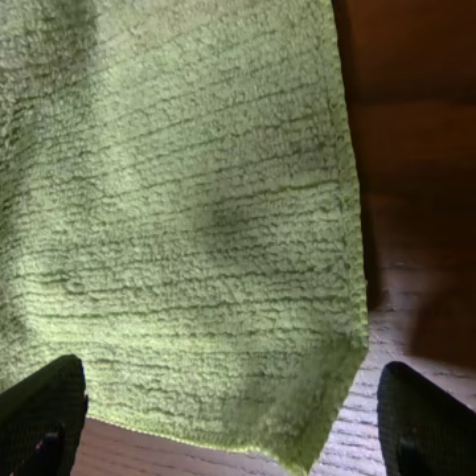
Measured along the approach axis, the fingertips are short of the green cloth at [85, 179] by 0.05 m.
Laterally, the green cloth lies away from the gripper tips by 0.04 m to the left.
